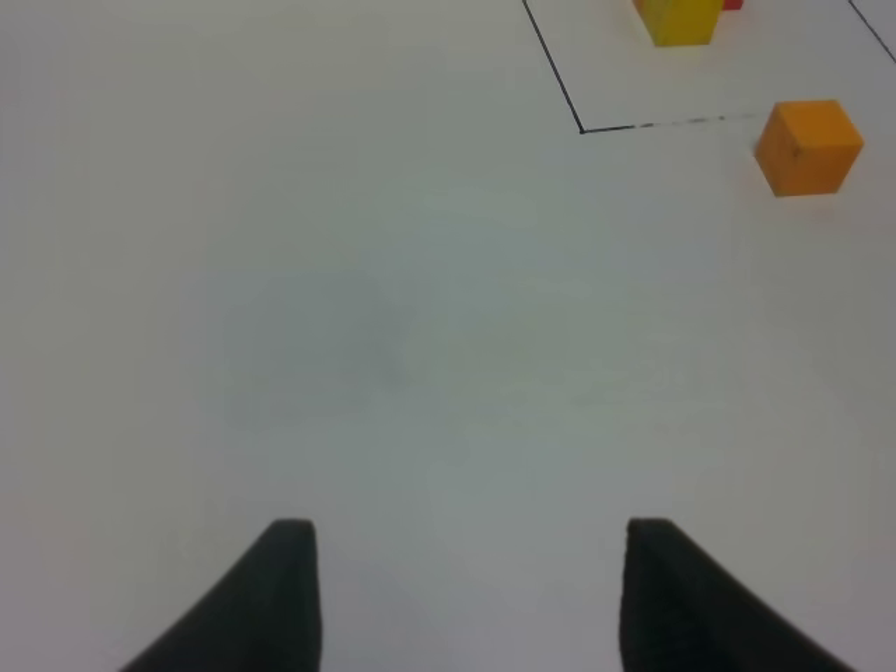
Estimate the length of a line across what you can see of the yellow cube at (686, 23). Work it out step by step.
Real span ≈ 5.0 cm
Opposite edges: (644, 23), (716, 23)
Span in the image = 716 − 644 = 72 px
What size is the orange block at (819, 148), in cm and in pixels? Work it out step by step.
Real span ≈ 6.1 cm
Opposite edges: (756, 148), (861, 148)
Span in the image = 861 − 756 = 105 px
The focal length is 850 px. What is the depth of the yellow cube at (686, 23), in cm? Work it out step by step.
Distance from the camera = focal length × real span / span in the image = 850 × 5.0 / 72 = 59.0 cm
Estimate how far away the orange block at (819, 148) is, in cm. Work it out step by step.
Distance from the camera = focal length × real span / span in the image = 850 × 6.1 / 105 = 49.4 cm
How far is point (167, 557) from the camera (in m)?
0.363
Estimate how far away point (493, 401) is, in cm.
42.1
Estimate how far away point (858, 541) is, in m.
0.384
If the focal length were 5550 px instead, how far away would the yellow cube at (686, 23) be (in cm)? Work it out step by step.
Distance from the camera = focal length × real span / span in the image = 5550 × 5.0 / 72 = 385.4 cm
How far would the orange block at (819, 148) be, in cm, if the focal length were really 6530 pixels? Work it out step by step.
Distance from the camera = focal length × real span / span in the image = 6530 × 6.1 / 105 = 379.4 cm
